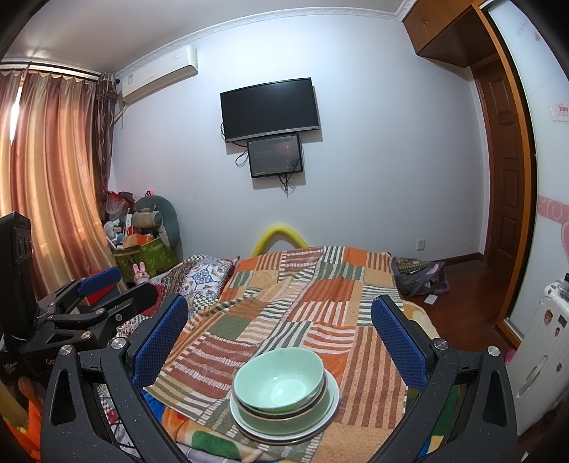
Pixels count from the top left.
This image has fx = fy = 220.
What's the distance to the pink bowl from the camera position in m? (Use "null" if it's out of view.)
null
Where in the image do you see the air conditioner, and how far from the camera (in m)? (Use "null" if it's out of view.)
(160,73), 1.33 meters
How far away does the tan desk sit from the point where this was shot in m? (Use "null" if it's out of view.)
null
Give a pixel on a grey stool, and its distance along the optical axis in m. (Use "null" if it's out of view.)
null
